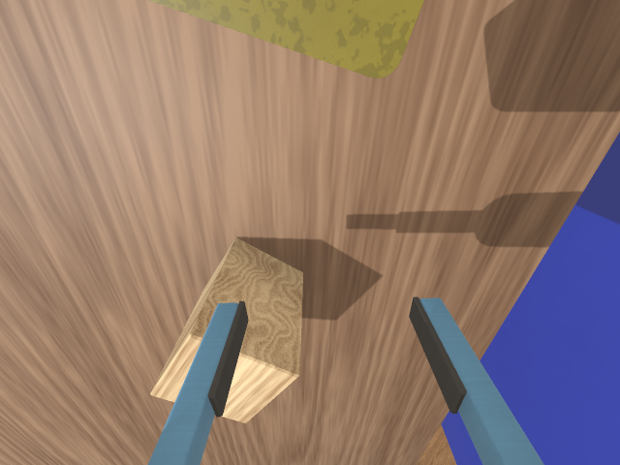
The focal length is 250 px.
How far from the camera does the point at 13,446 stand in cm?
34.2

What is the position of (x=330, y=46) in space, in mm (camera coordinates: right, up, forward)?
(10, 89, 121)

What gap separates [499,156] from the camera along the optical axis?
14.8 centimetres

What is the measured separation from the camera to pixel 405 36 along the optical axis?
0.119m

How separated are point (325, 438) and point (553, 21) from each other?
433mm

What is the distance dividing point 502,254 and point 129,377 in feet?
1.177

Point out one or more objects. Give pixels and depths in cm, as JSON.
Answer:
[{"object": "block", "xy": [263, 336], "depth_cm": 12.8}]

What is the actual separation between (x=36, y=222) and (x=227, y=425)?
29.6 centimetres

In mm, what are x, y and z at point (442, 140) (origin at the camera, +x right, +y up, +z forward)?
(75, 52, 144)

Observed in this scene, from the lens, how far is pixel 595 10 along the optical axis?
0.115m

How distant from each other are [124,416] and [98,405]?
0.032 meters

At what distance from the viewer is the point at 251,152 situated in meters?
0.147

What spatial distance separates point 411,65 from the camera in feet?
0.412

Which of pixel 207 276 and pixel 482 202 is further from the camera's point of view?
pixel 207 276

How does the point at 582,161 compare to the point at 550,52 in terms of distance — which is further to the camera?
the point at 582,161

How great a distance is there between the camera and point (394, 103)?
0.134m

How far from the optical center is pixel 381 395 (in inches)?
10.99

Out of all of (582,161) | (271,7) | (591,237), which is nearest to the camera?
(271,7)
